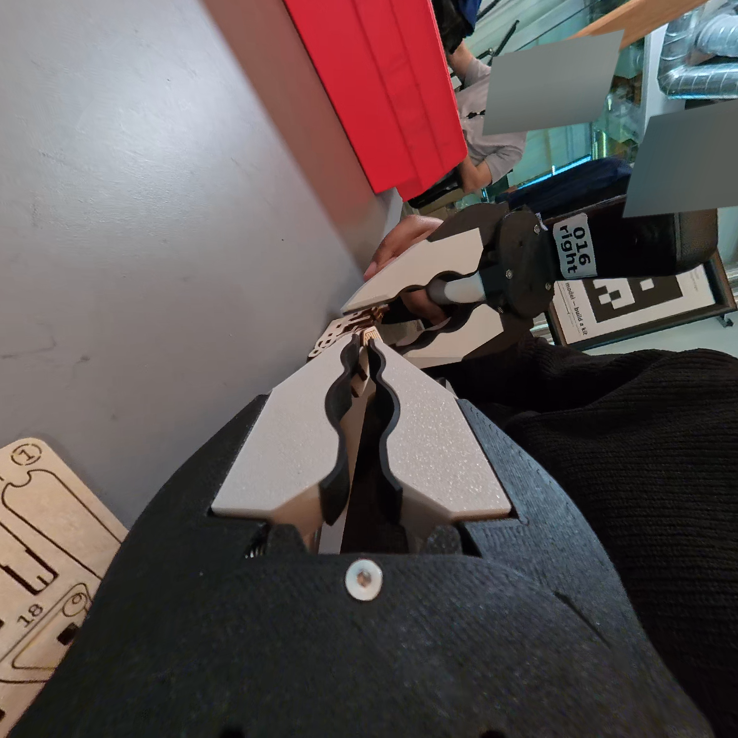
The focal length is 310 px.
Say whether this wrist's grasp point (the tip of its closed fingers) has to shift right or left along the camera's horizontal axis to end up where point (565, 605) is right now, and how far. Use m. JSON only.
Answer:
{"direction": "right", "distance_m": 0.030}

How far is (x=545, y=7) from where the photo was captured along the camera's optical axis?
4.036 m

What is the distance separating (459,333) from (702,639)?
21.2 cm

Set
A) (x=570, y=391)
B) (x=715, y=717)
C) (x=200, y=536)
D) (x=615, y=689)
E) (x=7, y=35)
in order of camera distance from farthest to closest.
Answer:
(x=570, y=391) > (x=715, y=717) > (x=7, y=35) > (x=200, y=536) > (x=615, y=689)

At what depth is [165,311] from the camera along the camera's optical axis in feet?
0.360

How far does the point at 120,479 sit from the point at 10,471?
0.022 metres

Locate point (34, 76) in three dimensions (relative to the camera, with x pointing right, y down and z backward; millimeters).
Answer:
(-98, -86, -91)

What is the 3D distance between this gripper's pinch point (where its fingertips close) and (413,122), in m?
0.260

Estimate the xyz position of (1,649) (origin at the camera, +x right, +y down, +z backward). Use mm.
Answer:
(-75, 57, -63)

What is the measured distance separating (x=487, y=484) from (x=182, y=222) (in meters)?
0.143

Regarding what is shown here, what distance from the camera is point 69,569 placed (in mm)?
74

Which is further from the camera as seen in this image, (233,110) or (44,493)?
(233,110)

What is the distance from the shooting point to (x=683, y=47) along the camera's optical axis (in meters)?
2.537

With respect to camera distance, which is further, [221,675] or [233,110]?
[233,110]

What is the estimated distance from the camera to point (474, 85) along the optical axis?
65.43 inches

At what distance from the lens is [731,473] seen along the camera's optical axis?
0.698ft

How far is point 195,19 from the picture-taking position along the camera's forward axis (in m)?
0.157

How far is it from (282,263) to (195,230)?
0.052 m

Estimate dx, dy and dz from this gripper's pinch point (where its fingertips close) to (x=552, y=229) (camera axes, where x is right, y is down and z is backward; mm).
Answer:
(127, -82, -61)

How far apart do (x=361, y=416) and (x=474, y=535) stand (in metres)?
0.156

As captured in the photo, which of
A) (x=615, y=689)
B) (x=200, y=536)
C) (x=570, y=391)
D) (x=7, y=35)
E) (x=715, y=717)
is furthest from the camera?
(x=570, y=391)

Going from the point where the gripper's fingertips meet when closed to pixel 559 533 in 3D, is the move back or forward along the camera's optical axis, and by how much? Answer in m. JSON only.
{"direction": "back", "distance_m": 0.092}

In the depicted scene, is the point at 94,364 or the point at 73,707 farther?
the point at 94,364

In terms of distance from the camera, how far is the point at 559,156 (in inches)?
189.74

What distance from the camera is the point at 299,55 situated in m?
0.258

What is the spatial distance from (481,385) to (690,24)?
415.3cm

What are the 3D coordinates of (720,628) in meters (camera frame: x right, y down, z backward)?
(0.190, 0.140, -0.168)
